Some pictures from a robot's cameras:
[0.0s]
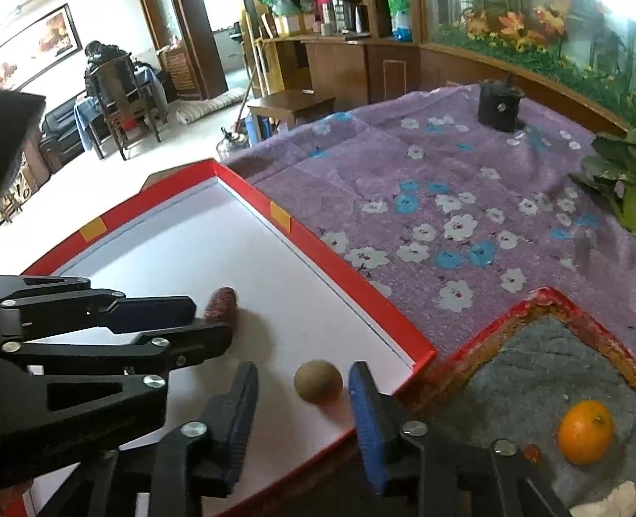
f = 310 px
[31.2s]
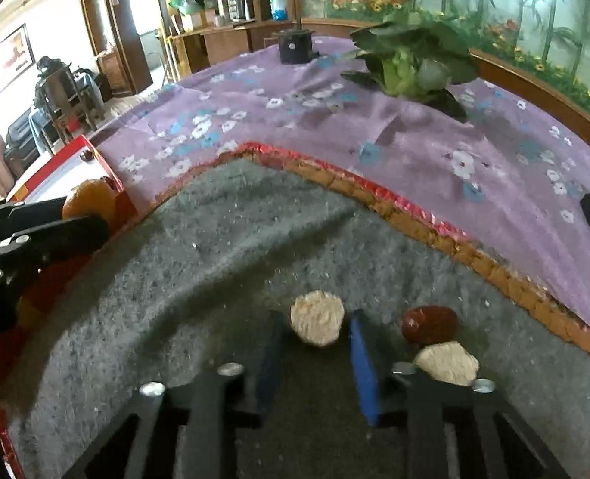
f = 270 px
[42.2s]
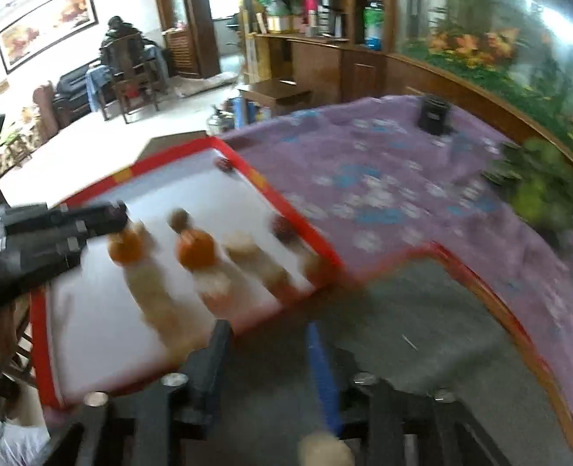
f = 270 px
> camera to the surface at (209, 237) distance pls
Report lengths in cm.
~20.8 cm
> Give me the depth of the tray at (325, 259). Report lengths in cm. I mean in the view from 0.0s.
~17.9 cm
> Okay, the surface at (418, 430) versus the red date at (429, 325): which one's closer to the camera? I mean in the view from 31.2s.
The surface at (418, 430)
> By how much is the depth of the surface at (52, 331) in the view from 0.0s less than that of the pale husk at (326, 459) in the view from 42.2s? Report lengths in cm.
2.2 cm
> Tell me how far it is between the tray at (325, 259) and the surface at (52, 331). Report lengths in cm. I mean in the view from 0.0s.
~15.4 cm
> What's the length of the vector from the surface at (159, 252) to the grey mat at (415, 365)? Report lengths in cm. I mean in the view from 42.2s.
~23.9 cm
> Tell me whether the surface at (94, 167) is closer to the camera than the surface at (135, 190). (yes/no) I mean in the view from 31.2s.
No
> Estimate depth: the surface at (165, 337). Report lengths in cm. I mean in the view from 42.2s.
~17.7 cm
